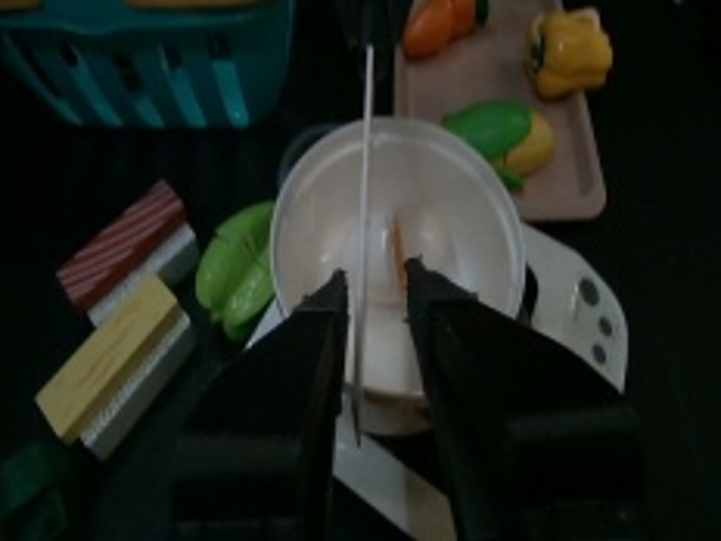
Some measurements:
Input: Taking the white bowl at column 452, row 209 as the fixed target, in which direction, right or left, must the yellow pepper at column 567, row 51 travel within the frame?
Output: Left.
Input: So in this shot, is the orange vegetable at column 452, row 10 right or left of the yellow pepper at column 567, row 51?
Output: Left.
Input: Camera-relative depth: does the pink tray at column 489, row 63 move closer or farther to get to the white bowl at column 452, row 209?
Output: Closer.
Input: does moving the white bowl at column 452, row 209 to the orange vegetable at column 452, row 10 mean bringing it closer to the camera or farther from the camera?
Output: Farther.
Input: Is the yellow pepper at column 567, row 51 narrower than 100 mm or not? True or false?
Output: True.
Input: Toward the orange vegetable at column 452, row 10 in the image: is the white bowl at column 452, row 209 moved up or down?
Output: Up.
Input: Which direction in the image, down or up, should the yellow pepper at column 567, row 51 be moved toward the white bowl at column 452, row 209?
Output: Down.
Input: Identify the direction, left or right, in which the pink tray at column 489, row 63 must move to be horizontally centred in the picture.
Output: Left.
